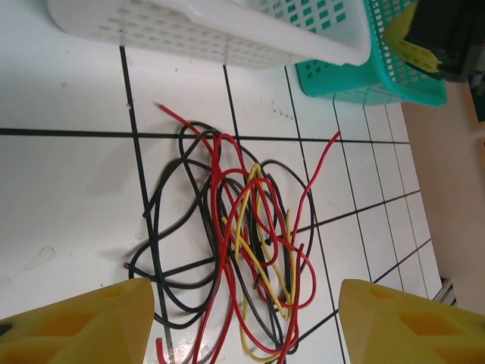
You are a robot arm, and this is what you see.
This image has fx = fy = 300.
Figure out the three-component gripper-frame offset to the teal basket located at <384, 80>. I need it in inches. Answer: right by 5.0, up by 1.4 and forward by 8.5
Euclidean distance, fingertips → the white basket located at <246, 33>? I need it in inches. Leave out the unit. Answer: 5.1
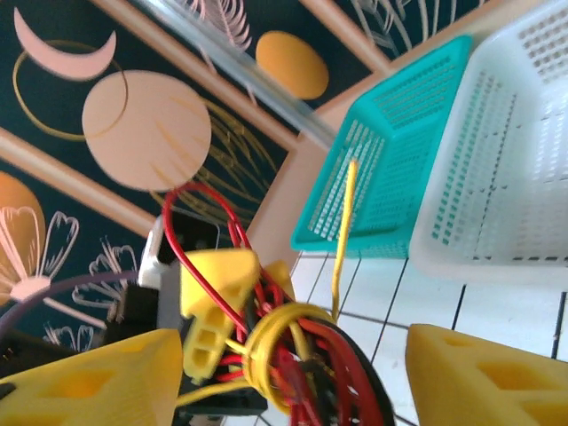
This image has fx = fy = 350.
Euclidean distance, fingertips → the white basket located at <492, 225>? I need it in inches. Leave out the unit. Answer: 15.5
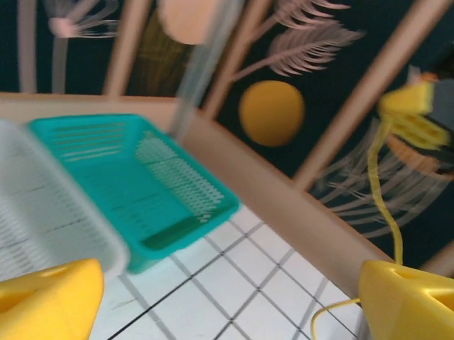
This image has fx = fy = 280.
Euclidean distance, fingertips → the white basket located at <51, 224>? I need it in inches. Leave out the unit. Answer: 17.2
